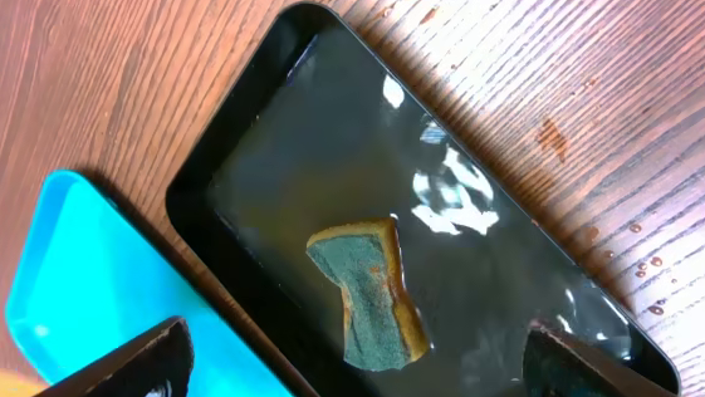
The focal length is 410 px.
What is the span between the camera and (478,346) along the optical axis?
0.841 feet

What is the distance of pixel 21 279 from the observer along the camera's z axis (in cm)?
45.7

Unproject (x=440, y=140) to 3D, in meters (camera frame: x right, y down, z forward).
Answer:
(0.050, -0.033, 0.230)

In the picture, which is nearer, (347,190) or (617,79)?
(617,79)

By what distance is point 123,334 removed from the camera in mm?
422

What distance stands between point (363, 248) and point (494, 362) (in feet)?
0.358

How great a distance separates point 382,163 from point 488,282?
0.094m

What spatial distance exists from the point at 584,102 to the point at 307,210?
176mm

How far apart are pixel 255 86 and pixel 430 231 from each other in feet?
0.457

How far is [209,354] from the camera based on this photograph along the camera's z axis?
1.225 feet

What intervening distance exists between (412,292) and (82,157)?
1.065 feet

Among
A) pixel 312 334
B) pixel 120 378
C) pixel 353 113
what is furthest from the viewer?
pixel 312 334

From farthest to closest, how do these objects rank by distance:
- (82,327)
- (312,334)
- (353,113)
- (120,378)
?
(82,327)
(312,334)
(353,113)
(120,378)

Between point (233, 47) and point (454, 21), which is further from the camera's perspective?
point (233, 47)

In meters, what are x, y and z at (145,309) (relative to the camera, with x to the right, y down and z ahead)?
(-0.200, 0.107, 0.394)

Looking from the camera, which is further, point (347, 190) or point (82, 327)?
point (82, 327)

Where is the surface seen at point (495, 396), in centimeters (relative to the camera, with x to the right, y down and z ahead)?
(9.2, 12.7, 26.1)

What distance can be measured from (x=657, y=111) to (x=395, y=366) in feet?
0.681

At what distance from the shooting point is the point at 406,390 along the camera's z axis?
0.947 ft

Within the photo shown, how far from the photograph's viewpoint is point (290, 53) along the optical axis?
0.810 feet

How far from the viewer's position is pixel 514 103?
21.3 cm

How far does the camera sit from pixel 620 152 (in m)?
0.199

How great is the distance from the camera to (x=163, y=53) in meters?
0.301
